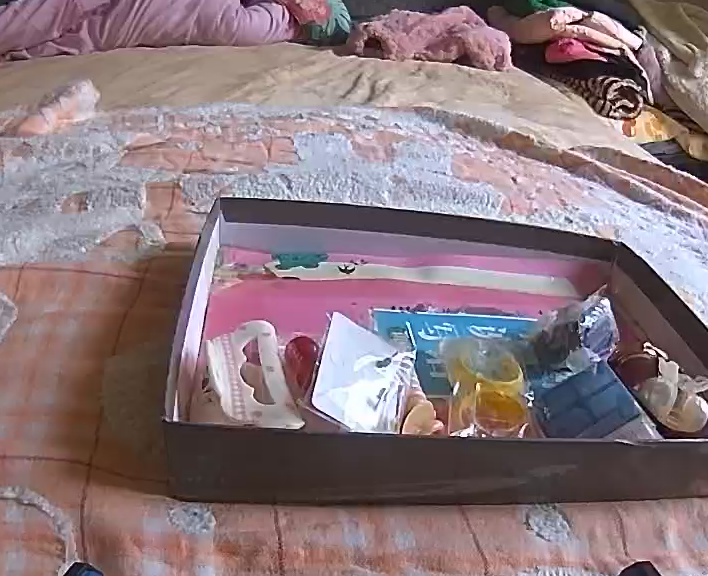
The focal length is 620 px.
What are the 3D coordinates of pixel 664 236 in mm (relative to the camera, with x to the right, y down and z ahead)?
(328, -66, 599)

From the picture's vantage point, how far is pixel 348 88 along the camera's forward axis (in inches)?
40.65

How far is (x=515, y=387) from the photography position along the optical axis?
0.945ft

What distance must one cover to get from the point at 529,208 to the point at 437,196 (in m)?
0.094

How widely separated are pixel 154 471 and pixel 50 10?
1.387 m

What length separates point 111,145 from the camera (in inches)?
23.74

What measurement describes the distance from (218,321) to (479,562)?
0.190m

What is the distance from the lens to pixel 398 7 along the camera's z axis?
1905 millimetres

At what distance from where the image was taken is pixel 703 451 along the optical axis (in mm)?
239

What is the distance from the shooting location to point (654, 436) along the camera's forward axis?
259 mm

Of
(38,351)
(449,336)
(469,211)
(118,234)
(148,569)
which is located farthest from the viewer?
(469,211)

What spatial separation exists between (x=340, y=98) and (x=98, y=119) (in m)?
0.391

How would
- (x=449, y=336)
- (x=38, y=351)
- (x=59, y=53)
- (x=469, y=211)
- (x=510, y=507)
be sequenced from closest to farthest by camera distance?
1. (x=510, y=507)
2. (x=38, y=351)
3. (x=449, y=336)
4. (x=469, y=211)
5. (x=59, y=53)

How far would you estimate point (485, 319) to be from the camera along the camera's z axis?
368mm

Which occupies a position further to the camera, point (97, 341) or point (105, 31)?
point (105, 31)

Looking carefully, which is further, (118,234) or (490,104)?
(490,104)

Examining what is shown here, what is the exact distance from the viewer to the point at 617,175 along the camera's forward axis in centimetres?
72.5

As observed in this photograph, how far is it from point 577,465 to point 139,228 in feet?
1.084

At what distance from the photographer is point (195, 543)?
202 mm

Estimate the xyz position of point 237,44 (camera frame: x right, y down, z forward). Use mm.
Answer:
(-278, -604, 1412)

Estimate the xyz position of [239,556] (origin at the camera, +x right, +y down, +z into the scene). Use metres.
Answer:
(-0.041, 0.094, 0.200)

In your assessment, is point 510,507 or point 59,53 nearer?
point 510,507

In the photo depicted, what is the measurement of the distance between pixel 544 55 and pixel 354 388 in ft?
5.517
